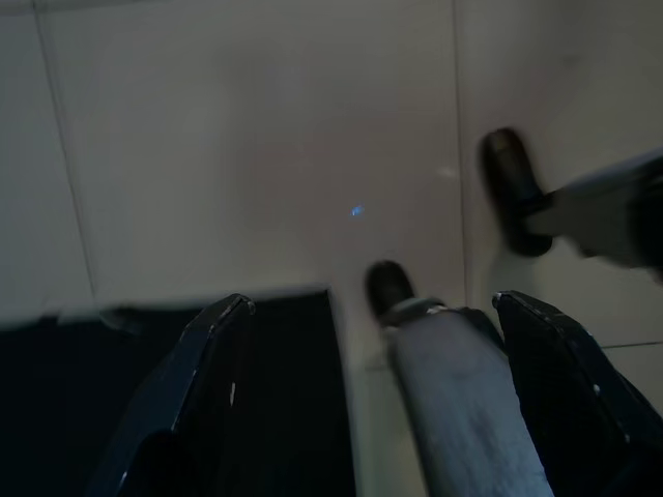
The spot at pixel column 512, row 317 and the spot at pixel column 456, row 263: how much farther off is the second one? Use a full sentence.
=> The extra depth of the spot at pixel column 456, row 263 over the spot at pixel column 512, row 317 is 546 mm.
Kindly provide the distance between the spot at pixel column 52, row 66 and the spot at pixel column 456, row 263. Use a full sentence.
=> The distance of the spot at pixel column 52, row 66 from the spot at pixel column 456, row 263 is about 654 mm.
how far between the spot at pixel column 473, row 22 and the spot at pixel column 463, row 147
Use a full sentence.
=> The estimated distance from the spot at pixel column 463, row 147 to the spot at pixel column 473, row 22 is 174 mm.
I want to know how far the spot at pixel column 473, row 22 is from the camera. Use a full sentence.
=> In camera coordinates, the spot at pixel column 473, row 22 has a depth of 591 mm.
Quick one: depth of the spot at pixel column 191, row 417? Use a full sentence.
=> The spot at pixel column 191, row 417 has a depth from the camera of 71 mm.
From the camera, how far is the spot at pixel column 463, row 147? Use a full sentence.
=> In this image, the depth of the spot at pixel column 463, row 147 is roughly 611 mm.
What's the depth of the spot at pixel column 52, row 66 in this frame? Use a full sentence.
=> In camera coordinates, the spot at pixel column 52, row 66 has a depth of 597 mm.
